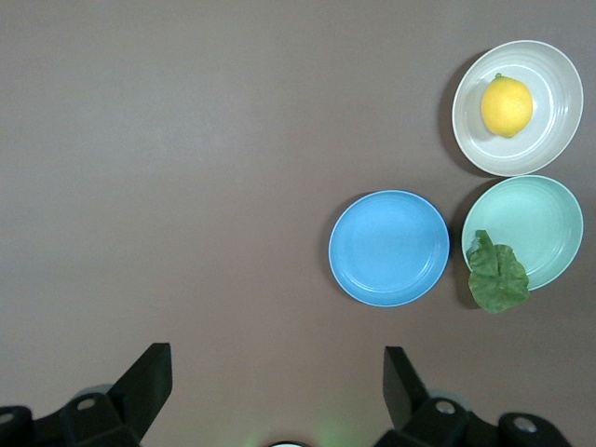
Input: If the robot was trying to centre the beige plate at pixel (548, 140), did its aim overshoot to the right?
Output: No
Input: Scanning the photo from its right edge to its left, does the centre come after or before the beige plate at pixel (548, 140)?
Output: After
